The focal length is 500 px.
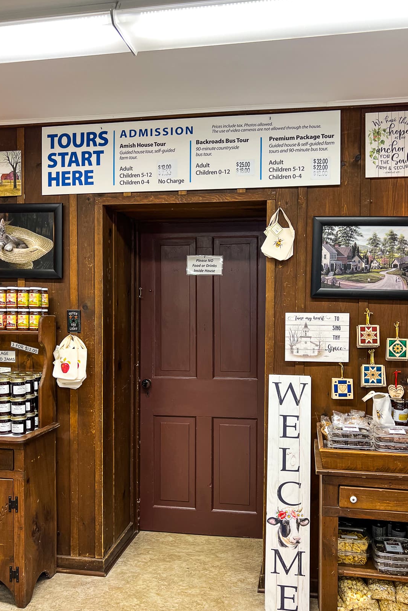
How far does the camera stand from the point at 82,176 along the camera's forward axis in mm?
2886

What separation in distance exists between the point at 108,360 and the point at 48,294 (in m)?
0.53

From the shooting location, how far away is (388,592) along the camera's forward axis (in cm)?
222

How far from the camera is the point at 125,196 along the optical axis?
2848 mm

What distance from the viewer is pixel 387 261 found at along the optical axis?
2586mm

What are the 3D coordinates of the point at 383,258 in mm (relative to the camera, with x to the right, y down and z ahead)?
(934, -243, 2589)

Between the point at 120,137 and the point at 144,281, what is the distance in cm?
97

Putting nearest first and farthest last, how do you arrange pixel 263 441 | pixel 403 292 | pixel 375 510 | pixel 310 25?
1. pixel 310 25
2. pixel 375 510
3. pixel 403 292
4. pixel 263 441

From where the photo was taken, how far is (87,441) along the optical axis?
290 centimetres

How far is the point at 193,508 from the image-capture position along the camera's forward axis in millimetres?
3349

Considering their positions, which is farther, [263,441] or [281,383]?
[263,441]

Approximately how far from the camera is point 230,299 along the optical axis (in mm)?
3281

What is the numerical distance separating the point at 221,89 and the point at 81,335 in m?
1.54

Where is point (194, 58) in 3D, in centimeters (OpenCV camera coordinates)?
(-4, -106, 215)

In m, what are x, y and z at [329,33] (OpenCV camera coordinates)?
(0.44, -0.95, 1.74)

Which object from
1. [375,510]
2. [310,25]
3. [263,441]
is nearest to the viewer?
[310,25]

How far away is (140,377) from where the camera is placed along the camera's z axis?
134 inches

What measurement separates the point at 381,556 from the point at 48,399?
1871 mm

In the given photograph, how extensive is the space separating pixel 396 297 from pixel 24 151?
2259 millimetres

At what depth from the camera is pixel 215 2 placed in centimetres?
160

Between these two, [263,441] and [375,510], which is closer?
[375,510]

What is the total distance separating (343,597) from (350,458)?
65 cm
